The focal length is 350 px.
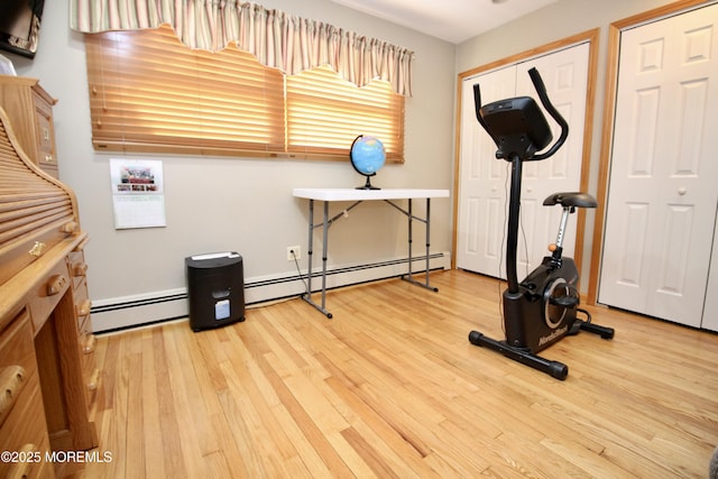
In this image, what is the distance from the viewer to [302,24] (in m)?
2.54

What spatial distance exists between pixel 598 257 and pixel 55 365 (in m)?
3.13

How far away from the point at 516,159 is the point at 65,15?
98.7 inches

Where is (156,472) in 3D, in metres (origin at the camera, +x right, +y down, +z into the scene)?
(-0.65, 0.75, 1.12)

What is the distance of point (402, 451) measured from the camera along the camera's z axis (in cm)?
122

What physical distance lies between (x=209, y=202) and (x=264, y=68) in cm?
103

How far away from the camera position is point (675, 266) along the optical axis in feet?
7.38

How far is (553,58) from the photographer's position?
2.77 meters

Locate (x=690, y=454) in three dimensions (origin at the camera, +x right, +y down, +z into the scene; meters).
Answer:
(1.14, 0.74, 1.20)

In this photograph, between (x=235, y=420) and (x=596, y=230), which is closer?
(x=235, y=420)

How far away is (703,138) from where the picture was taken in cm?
210

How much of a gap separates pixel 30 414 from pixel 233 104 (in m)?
2.21

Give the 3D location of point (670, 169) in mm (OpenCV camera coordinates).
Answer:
(1987, -444, 2234)

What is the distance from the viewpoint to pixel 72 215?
141cm

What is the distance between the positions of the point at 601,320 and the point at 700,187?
0.99 meters

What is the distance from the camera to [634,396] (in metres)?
1.53

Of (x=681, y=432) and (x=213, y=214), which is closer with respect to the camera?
(x=681, y=432)

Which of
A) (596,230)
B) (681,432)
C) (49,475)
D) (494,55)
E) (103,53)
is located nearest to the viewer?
(49,475)

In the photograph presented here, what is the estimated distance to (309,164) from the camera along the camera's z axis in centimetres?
279

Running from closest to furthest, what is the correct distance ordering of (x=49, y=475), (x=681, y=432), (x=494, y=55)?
(x=49, y=475) < (x=681, y=432) < (x=494, y=55)

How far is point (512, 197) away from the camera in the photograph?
5.76 ft

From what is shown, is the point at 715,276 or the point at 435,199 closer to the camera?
the point at 715,276

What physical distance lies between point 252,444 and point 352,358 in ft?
2.35
